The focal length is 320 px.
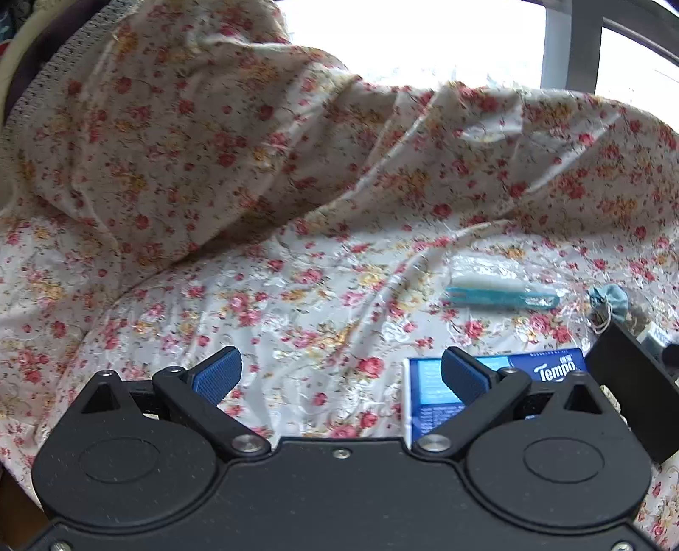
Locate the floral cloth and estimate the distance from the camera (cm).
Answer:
(297,297), 35.7 cm

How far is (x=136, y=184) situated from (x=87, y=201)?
0.083 m

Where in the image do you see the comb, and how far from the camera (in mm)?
(501,295), 307 mm

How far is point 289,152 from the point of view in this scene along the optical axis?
379 millimetres

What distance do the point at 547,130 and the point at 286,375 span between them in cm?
44.8

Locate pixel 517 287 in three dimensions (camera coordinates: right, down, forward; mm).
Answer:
(187, 12, 303)

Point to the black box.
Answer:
(628, 382)

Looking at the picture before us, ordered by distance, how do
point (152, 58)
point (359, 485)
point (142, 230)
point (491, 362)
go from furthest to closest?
point (142, 230)
point (152, 58)
point (491, 362)
point (359, 485)

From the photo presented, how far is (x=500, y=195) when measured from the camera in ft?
1.275

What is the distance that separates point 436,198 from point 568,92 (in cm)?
27.2

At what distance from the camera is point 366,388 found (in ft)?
0.888

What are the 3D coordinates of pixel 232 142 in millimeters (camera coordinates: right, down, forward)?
(-154, -187, 393)

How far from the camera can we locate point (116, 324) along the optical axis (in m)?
0.353

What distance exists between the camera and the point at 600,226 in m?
0.368

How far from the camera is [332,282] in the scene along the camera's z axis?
367mm

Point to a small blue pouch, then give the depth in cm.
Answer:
(611, 303), 25.2 cm

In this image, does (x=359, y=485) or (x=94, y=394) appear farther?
(x=94, y=394)

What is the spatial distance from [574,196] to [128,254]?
0.691m

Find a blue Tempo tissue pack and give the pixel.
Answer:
[523, 362]

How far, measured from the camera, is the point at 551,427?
0.184 feet

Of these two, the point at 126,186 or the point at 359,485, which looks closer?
the point at 359,485

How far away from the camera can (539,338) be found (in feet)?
0.921
